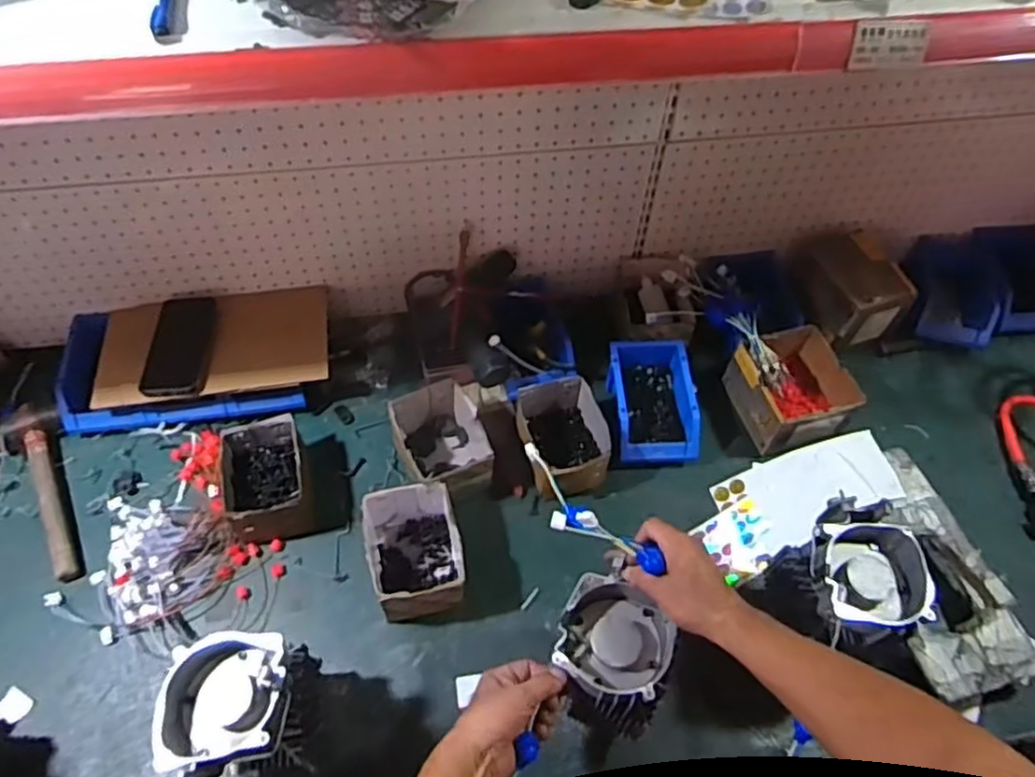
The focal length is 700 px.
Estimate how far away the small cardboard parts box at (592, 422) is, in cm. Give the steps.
Edge pixels: (551, 379), (580, 493)
True span across the line of sight ≈ 17.2 cm
Apparent span = √((580 - 551)² + (493 - 379)²) = 118 px
Depth = focal length × true span / apparent span = 700 × 17.2 / 118 = 102.0 cm
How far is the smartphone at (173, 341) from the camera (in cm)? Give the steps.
Edge pixels: (195, 297), (168, 398)
True span across the line of sight ≈ 15.5 cm
Apparent span = √((195 - 168)² + (398 - 297)²) = 105 px
Depth = focal length × true span / apparent span = 700 × 15.5 / 105 = 103.3 cm
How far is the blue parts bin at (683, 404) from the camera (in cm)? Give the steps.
Edge pixels: (654, 341), (654, 465)
True span across the line of sight ≈ 18.8 cm
Apparent span = 465 - 341 = 124 px
Depth = focal length × true span / apparent span = 700 × 18.8 / 124 = 106.1 cm
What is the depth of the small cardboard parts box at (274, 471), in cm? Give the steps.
Edge pixels: (252, 422), (276, 538)
True span across the line of sight ≈ 16.4 cm
Apparent span = √((276 - 252)² + (538 - 422)²) = 118 px
Depth = focal length × true span / apparent span = 700 × 16.4 / 118 = 97.3 cm
